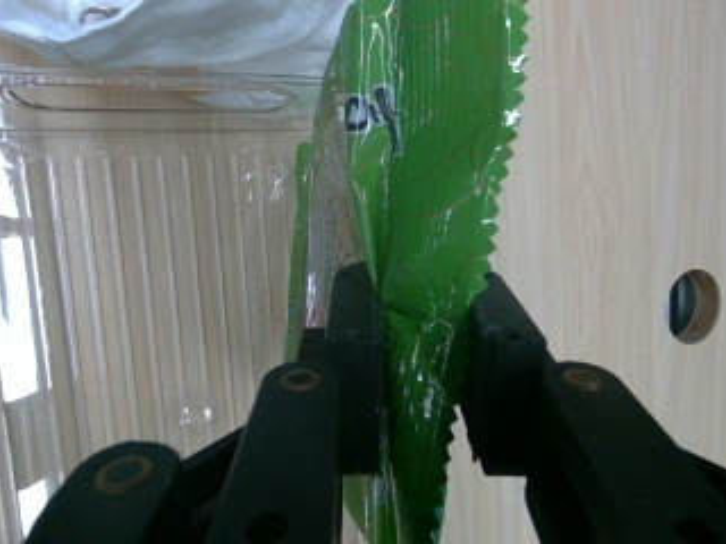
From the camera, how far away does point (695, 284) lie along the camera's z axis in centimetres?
32.1

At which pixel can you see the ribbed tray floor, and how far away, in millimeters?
(150, 316), 216 millimeters

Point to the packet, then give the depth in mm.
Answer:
(423, 193), 76 mm

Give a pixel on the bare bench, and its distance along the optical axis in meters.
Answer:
[638,146], 0.294 meters

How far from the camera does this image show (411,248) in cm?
7.7

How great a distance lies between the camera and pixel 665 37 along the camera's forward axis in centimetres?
29.4

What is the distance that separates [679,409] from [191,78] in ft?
1.151

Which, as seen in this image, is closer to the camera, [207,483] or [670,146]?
[207,483]

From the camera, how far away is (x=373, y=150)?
78mm

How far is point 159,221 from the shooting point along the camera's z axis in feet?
0.701

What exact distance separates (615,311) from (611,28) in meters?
0.166

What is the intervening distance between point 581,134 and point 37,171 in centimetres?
27.2

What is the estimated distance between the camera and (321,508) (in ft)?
0.154

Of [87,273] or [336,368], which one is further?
[87,273]

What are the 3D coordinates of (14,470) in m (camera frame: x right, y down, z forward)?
(-0.144, 0.082, 0.204)

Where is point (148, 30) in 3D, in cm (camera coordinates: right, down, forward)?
(-5.4, -6.1, 12.4)

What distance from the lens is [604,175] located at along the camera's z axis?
0.942 ft

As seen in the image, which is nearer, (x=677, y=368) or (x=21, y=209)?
(x=21, y=209)

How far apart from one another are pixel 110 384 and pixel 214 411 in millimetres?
46

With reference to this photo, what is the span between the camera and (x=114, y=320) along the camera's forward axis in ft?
0.693
